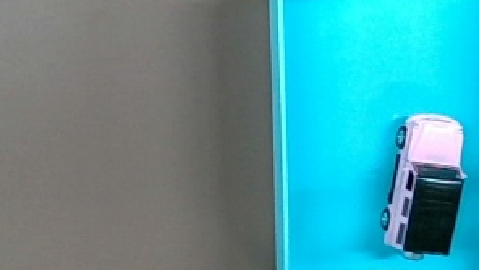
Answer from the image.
**Question:** Length of the toy near column 419, row 219? In mm, please. Leave out the unit.
**Answer:** 131

**Question:** Estimate depth: the toy near column 419, row 219. In mm, please. Leave out the unit.
**Answer:** 550

